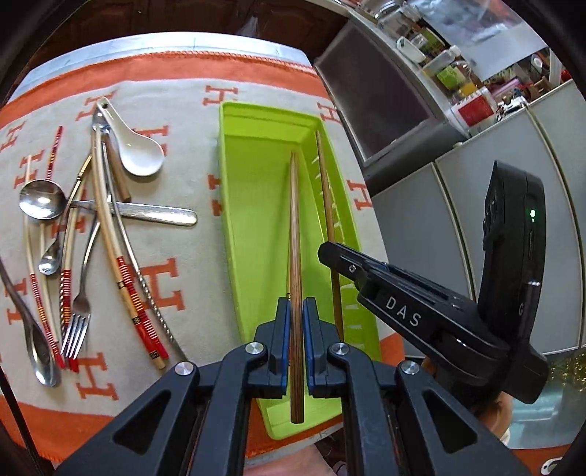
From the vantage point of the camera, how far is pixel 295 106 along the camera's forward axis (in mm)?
284

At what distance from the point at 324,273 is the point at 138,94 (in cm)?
31.8

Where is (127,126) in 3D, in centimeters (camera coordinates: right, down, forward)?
(-16.8, -12.5, 15.9)

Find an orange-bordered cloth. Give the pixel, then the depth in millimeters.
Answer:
(190, 263), 178 millimeters

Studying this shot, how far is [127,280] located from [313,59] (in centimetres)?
108.6

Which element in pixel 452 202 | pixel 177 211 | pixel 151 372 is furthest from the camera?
pixel 452 202

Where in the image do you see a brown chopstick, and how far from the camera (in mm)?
[294, 226], 152 mm

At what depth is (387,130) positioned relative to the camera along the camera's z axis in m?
0.562

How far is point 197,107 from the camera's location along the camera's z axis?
21.5 centimetres

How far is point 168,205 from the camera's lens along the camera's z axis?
0.590ft

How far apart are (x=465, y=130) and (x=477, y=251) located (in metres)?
0.362

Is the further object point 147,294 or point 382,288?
point 147,294

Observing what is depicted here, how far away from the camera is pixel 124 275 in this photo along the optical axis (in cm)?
14.2

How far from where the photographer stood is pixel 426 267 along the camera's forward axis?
0.544 meters

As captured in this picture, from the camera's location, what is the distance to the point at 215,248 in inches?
7.49

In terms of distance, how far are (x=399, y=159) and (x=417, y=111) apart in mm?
161

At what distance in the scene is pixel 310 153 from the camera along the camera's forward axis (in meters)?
0.247

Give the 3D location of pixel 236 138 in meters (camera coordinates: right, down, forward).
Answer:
(-0.062, -0.122, 0.224)

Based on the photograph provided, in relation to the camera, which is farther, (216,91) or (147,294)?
(216,91)
